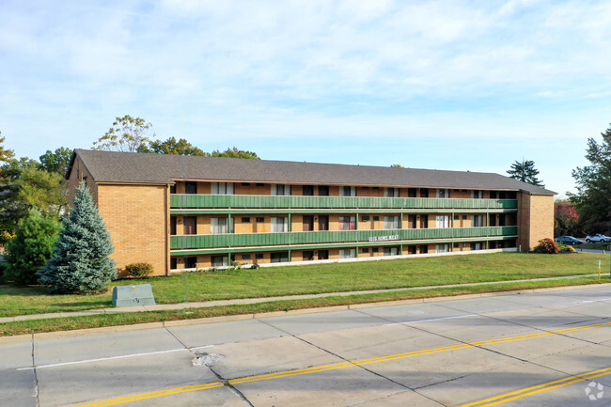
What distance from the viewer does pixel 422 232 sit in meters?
42.7

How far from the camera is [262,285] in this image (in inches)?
947

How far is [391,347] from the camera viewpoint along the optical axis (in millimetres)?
12484

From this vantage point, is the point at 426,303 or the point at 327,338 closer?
the point at 327,338

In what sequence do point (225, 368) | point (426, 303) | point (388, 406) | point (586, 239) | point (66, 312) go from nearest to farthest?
1. point (388, 406)
2. point (225, 368)
3. point (66, 312)
4. point (426, 303)
5. point (586, 239)

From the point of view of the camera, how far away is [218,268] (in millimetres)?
32469

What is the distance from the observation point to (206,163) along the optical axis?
35875 millimetres

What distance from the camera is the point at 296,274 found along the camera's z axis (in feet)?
95.9

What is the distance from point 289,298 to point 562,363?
10875mm

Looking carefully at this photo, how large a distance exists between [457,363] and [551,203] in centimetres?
4470

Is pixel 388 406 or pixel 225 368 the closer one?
pixel 388 406

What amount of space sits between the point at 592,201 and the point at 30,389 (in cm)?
7701

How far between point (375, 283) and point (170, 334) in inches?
521

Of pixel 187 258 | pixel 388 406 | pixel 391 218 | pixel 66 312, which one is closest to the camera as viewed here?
pixel 388 406

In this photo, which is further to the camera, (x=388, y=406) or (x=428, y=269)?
(x=428, y=269)

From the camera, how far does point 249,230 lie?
115ft

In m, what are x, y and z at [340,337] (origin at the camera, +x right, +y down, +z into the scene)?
(1.03, 3.94, 13.45)

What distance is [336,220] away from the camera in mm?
39250

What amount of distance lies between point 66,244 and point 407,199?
94.6ft

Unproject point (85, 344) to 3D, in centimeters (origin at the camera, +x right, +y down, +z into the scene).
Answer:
(-603, 386, 1257)

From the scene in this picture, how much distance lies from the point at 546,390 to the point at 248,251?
2621 cm

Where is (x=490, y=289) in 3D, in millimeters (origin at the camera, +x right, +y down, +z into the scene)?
(9171, 4247, 22812)

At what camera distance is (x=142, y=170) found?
30875mm
